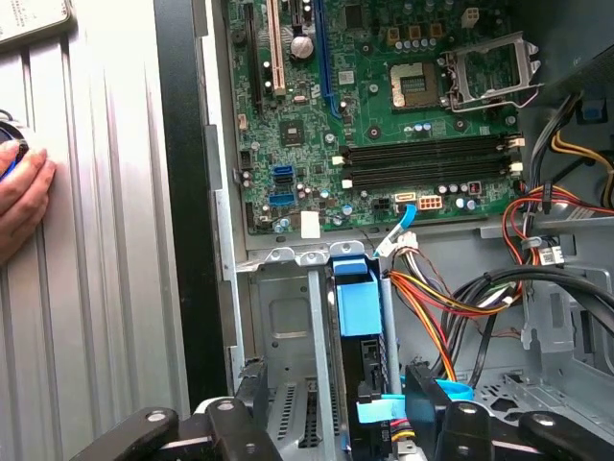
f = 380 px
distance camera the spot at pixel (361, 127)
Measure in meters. 0.335
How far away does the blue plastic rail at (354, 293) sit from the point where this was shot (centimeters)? 19.4
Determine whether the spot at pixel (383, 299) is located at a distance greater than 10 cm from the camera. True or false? true
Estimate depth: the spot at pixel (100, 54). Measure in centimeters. 36.4
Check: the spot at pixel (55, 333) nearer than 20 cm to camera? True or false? false
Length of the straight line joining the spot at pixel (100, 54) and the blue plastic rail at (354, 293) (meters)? 0.348
